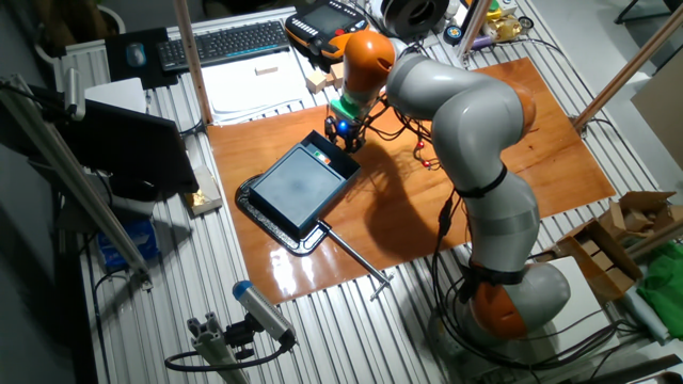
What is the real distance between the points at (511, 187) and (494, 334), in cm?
29.8
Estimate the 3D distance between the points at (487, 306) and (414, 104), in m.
0.44
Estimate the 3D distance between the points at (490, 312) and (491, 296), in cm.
3.3
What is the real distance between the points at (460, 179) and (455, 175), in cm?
1.3
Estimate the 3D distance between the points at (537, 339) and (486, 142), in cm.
42.4
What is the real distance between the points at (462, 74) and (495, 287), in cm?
43.4
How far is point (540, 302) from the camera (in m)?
0.95
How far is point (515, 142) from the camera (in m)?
0.92
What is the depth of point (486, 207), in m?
0.93
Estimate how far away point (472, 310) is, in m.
0.99
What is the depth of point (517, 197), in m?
0.91
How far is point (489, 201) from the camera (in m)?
0.92
